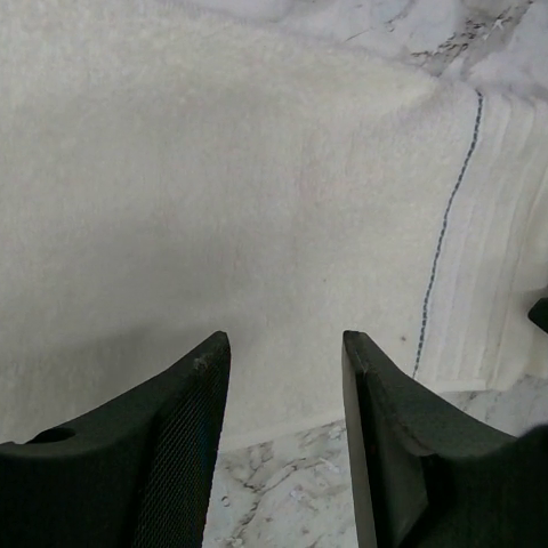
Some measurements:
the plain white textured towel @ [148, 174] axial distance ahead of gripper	1.9 inches
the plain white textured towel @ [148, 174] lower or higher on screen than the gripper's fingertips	higher
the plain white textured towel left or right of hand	left
